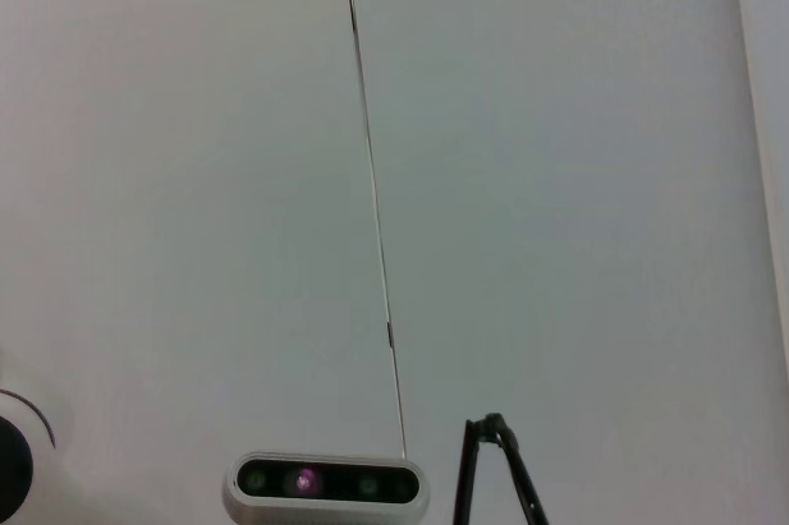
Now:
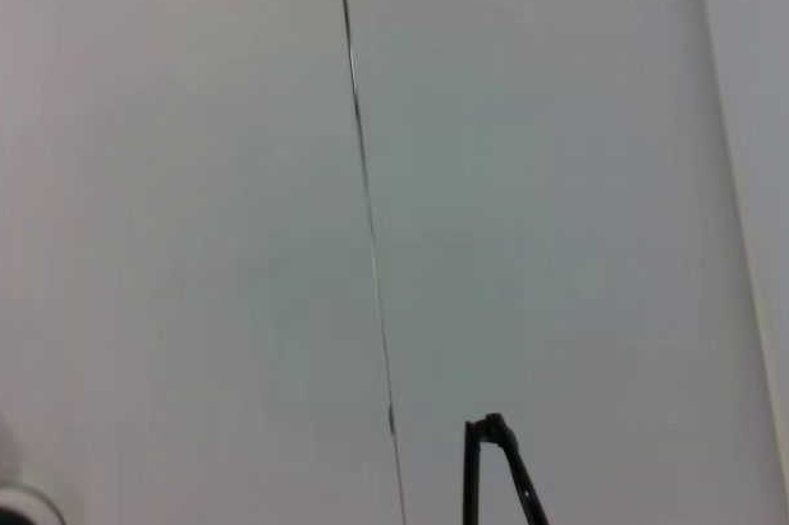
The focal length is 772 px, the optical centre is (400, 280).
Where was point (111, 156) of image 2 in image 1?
[91, 68]
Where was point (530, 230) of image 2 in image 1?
[532, 149]
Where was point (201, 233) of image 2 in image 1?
[187, 150]
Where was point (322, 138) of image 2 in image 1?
[314, 49]
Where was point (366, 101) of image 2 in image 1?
[360, 9]
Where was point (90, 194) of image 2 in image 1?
[69, 109]
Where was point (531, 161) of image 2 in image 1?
[535, 75]
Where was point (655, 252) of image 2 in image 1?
[662, 172]
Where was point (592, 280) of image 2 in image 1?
[596, 202]
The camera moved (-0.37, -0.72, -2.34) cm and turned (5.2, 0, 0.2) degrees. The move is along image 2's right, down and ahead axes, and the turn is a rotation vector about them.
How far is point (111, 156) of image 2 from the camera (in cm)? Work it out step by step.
In image 1: (91, 68)
Lens distortion: small
With the camera's turn undone = (91, 68) rotated by (-5.2, 0, -0.2) degrees = (97, 143)
Disparity in x = 97 - 111 = -14 px
Pixels from centre = 97 - 400 = -303 px
Depth = (focal length * move right - pixels from centre * move ahead) / disparity = (772 * (-0.37) - (-303) * (-2.34)) / (-14) = (-285.64 - 709.02) / (-14) = -994.66 / (-14) = 71.0 cm
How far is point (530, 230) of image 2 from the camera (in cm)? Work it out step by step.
In image 1: (532, 149)
Lens distortion: small
With the camera's turn undone = (532, 149) rotated by (-5.2, 0, -0.2) degrees = (530, 220)
Disparity in y = 220 - 230 = -10 px
Pixels from centre = 220 - 280 = -60 px
Depth = (focal length * move down - pixels from centre * move ahead) / disparity = (772 * (-0.72) - (-60) * (-2.34)) / (-10) = (-555.84 - 140.4) / (-10) = -696.24 / (-10) = 69.6 cm
